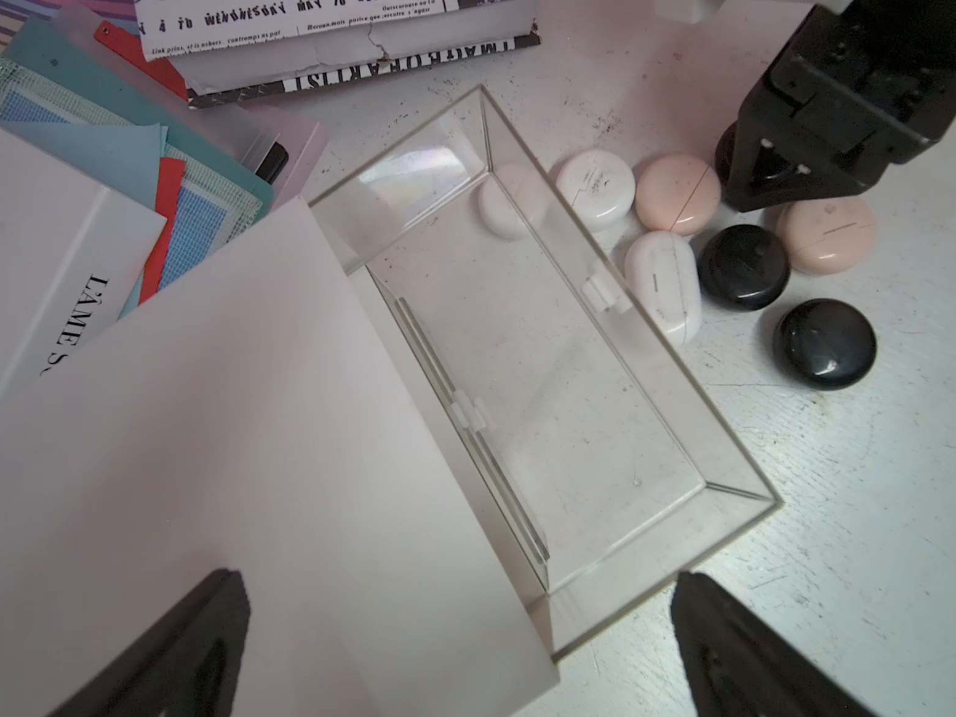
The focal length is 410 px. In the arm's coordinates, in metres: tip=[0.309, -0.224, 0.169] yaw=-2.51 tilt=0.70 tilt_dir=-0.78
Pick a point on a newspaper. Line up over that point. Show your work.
Newspaper: at (183, 26)
Where the gripper would land: (485, 577)
Error right in the image ≈ -0.185 m
Error up in the image ≈ 0.263 m
Image right, in the arm's axes = (cos(yaw), sin(yaw)) = (cos(-2.51), sin(-2.51)) = (-0.807, -0.590)
Image up, in the arm's axes = (-sin(yaw), cos(yaw)) = (0.590, -0.807)
Move = error right · image right + error up · image up = -0.185 · (-0.807, -0.590) + 0.263 · (0.590, -0.807) = (0.304, -0.103) m
Goal = tip + move = (0.309, -0.224) + (0.304, -0.103) = (0.613, -0.327) m
Length of the move = √(0.304² + (-0.103)²) = 0.321 m
Lined up before the move (within 0.02 m)? 0.321 ≥ 0.02, so no
